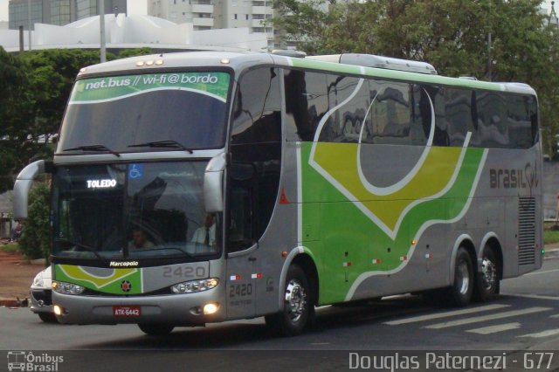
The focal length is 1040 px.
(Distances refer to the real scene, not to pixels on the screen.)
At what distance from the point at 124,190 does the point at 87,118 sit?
50.4 inches

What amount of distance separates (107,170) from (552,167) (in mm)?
51019

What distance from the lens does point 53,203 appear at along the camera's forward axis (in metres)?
13.7

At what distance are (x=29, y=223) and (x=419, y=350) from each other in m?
21.5

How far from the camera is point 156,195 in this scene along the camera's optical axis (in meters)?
13.1

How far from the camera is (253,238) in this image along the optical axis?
44.7ft

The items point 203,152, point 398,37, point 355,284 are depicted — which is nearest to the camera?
point 203,152

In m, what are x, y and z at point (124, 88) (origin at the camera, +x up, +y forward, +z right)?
(1.30, 13.84, -2.07)

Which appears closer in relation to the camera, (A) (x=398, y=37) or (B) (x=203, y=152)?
(B) (x=203, y=152)

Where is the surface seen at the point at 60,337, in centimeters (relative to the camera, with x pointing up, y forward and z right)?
(-227, 1551, -328)

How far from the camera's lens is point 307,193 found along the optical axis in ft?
48.3

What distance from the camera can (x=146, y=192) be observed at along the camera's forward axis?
43.2 ft

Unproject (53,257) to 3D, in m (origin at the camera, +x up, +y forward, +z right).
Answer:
(-0.94, 13.74, -3.00)

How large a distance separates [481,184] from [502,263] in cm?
176

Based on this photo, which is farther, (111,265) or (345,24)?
(345,24)

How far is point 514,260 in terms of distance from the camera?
2066 centimetres

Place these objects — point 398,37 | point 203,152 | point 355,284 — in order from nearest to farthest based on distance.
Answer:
point 203,152 < point 355,284 < point 398,37

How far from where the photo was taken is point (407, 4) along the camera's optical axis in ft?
126

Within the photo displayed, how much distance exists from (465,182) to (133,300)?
818cm

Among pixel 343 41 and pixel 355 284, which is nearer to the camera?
pixel 355 284

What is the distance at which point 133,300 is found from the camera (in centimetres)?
1302

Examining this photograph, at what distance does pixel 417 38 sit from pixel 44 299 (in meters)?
22.9

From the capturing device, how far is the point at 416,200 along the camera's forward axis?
17.6 m
